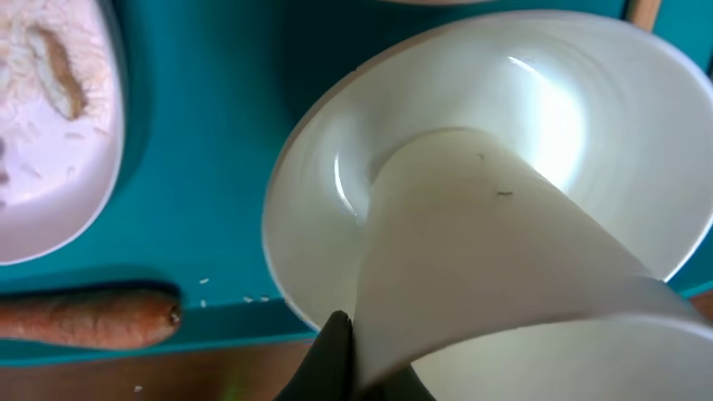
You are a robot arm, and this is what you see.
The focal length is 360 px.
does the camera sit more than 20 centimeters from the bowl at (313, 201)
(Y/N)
N
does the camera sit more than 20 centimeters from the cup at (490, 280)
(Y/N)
N
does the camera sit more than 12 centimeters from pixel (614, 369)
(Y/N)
N
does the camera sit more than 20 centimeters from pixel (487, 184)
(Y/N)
N
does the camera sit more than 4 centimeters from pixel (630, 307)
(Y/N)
Y
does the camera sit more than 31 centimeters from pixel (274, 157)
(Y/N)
N
